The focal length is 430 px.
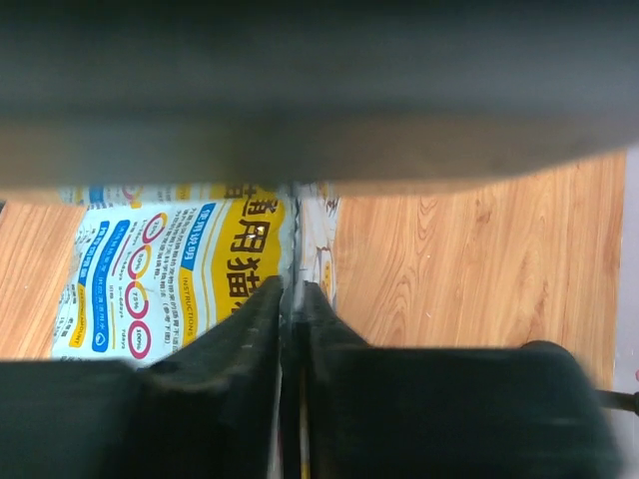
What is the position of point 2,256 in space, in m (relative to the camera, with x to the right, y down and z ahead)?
(-0.249, 0.014, 0.326)

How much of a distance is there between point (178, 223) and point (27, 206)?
22.0cm

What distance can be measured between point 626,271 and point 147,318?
64.2cm

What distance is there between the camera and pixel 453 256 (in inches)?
19.56

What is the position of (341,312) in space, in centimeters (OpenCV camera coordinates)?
(2.2, 7.3, 43.0)

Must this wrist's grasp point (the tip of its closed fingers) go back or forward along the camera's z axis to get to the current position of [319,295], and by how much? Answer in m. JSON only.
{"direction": "back", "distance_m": 0.025}

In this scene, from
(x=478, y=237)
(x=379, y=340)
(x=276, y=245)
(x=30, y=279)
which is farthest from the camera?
(x=478, y=237)

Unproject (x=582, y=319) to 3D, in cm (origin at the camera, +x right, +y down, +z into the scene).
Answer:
(34.0, 10.4, 55.9)

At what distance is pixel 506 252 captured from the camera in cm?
52.9

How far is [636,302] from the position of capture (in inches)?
22.42

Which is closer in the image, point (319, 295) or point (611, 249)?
point (319, 295)

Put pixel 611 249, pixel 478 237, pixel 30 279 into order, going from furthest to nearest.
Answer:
pixel 611 249 → pixel 478 237 → pixel 30 279

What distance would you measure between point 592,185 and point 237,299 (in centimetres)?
61.9

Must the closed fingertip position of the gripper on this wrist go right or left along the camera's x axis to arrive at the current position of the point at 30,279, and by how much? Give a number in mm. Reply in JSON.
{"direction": "left", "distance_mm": 219}

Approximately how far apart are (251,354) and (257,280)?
0.08m

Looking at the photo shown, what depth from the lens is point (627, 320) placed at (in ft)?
1.88

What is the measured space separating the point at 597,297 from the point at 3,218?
676 millimetres

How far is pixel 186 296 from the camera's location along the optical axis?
184 mm

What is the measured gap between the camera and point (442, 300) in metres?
0.48

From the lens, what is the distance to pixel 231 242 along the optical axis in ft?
0.58

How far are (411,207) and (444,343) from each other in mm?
155

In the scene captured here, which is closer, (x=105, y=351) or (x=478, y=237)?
(x=105, y=351)

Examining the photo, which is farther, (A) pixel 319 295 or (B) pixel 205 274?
(B) pixel 205 274

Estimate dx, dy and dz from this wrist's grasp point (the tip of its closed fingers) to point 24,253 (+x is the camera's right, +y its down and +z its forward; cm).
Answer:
(-22.5, -0.6, 18.3)

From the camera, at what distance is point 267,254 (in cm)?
16.8

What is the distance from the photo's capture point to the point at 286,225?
16.8 cm

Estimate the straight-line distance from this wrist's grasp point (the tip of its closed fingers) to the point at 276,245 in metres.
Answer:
0.03
